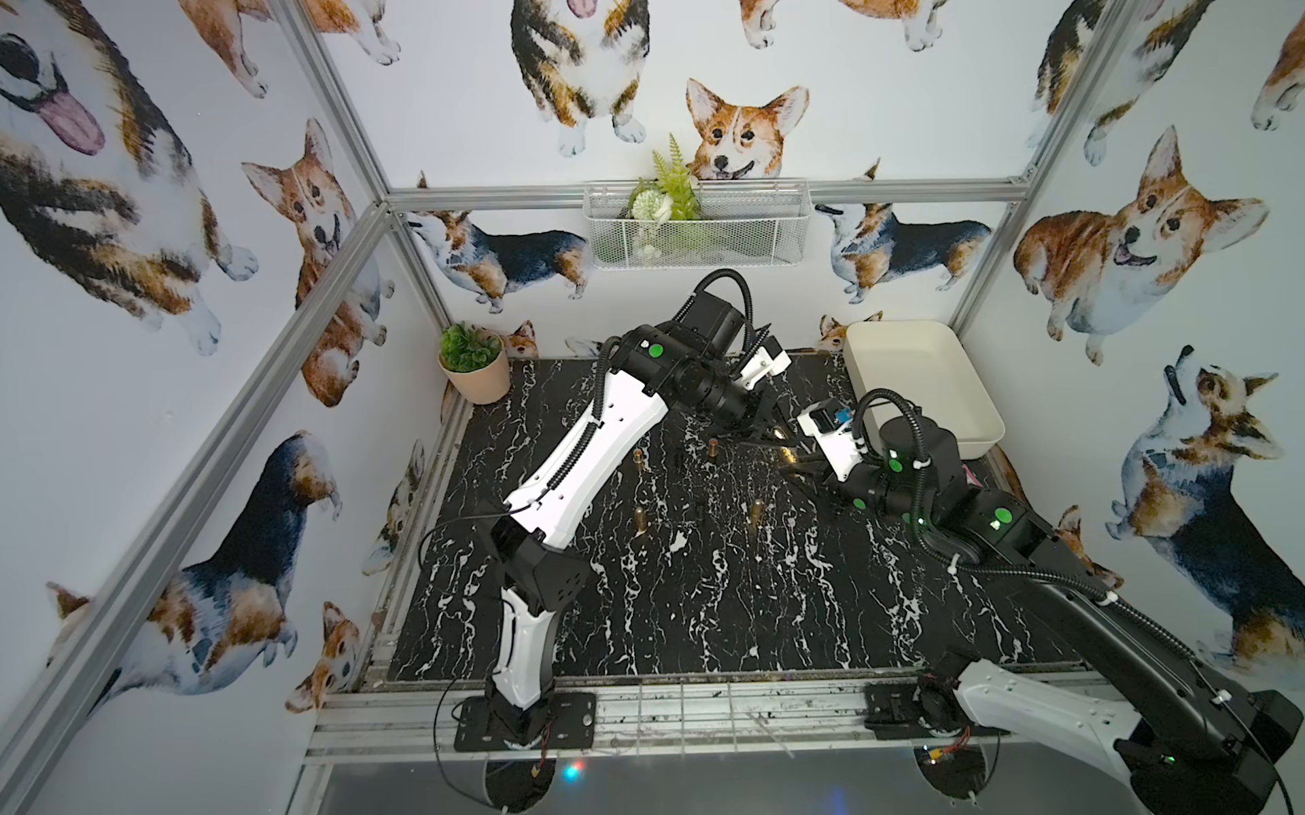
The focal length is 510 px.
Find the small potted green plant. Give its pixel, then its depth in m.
(475, 360), 1.052 m
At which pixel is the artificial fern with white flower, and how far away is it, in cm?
(669, 194), 83.2 cm
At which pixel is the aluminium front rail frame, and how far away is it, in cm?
(750, 718), 76.2 cm
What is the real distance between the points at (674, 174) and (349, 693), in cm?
99.3
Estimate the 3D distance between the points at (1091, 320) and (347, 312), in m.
1.23
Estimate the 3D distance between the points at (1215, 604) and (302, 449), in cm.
124.8
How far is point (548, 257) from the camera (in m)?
1.06
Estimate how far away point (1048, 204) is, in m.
0.94
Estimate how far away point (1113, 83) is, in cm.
79.3
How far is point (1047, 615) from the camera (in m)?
0.46
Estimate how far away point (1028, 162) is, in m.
0.93
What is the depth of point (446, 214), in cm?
97.8
